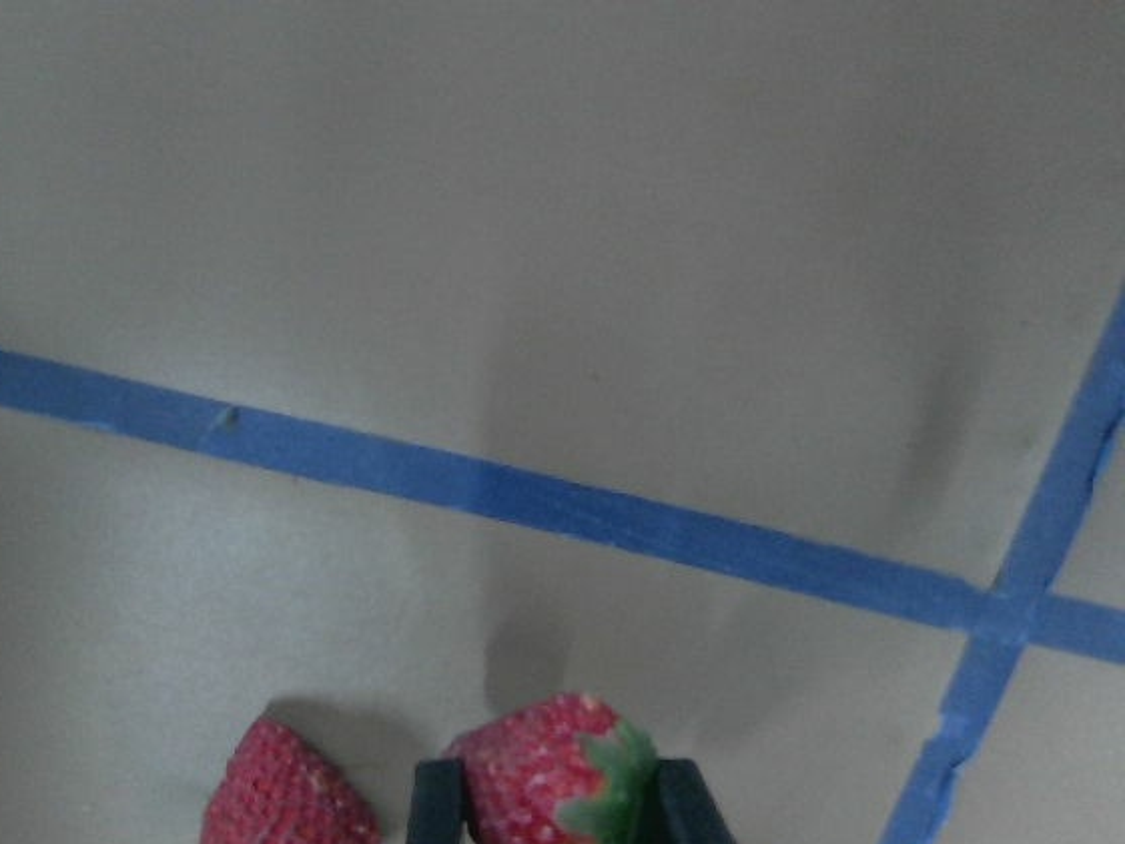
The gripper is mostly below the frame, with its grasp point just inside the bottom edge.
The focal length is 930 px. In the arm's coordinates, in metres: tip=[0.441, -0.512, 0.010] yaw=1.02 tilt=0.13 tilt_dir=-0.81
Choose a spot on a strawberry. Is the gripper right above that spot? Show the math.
Strawberry: at (556, 770)
Where the gripper would land: (556, 819)
Error right in the image ≈ -0.001 m
Error up in the image ≈ 0.021 m
Image right, in the arm's axes = (cos(yaw), sin(yaw)) = (cos(1.02), sin(1.02)) = (0.523, 0.852)
Image up, in the arm's axes = (-sin(yaw), cos(yaw)) = (-0.852, 0.523)
Move = error right × image right + error up × image up = -0.001 × (0.523, 0.852) + 0.021 × (-0.852, 0.523) = (-0.018, 0.010) m
Target = tip + move = (0.441, -0.512) + (-0.018, 0.010) = (0.423, -0.502) m
Distance to move = √((-0.018)² + 0.010²) = 0.021 m
Lined up (within 0.02 m)? 0.021 ≥ 0.02, so no
